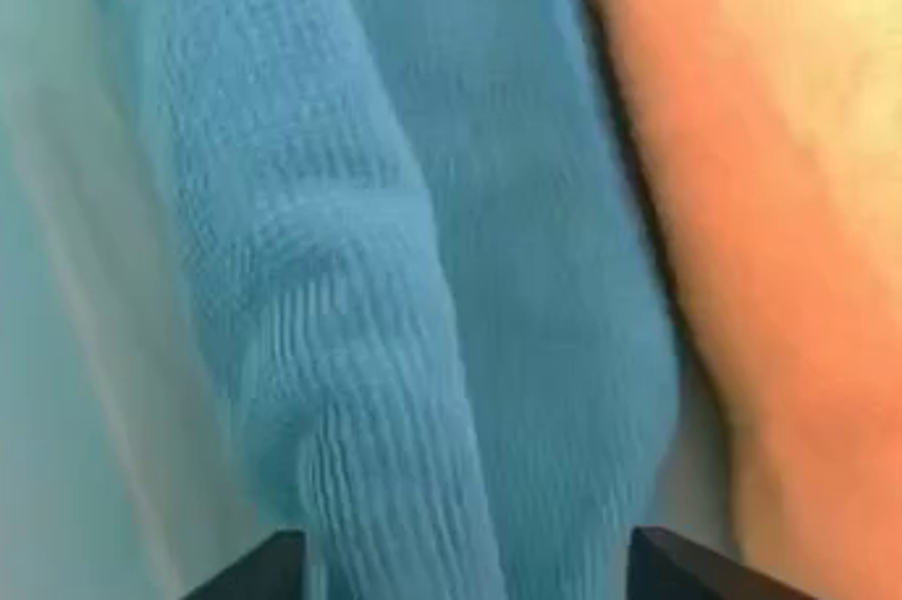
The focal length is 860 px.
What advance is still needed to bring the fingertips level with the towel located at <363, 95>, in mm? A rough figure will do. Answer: 33
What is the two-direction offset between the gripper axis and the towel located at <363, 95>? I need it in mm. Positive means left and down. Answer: [14, -55]
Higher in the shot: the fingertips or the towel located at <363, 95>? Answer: the towel located at <363, 95>
